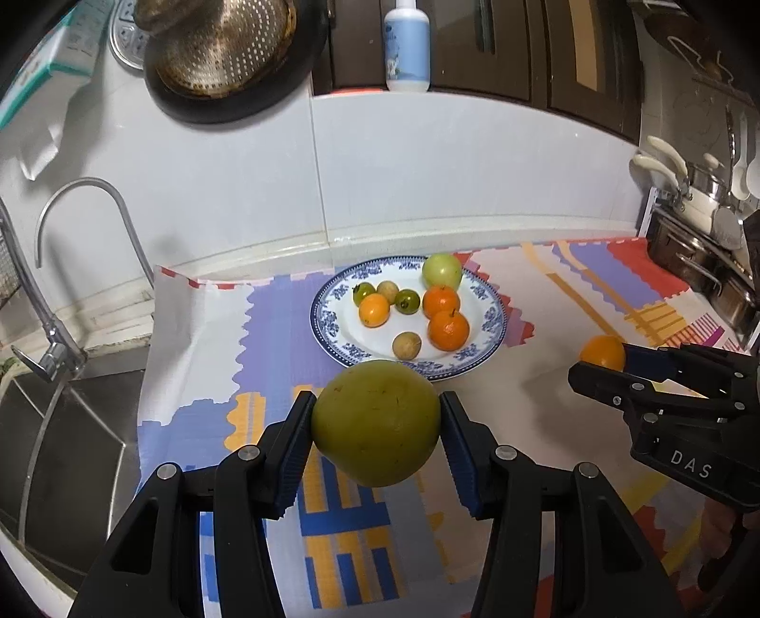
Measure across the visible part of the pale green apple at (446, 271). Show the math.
Real size: about 4.8 cm
Edge pixels: (422, 268), (462, 274)
Size in the image = sqrt((462 - 422)^2 + (274 - 268)^2) = 40 px
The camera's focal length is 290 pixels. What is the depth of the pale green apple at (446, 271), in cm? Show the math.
Depth = focal length * real size / size in the image = 290 * 4.8 / 40 = 34.8 cm
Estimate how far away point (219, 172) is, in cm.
29.4
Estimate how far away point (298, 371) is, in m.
0.27
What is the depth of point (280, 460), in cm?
7.2
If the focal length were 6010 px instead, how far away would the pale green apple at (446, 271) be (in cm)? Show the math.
Depth = focal length * real size / size in the image = 6010 * 4.8 / 40 = 721.2 cm
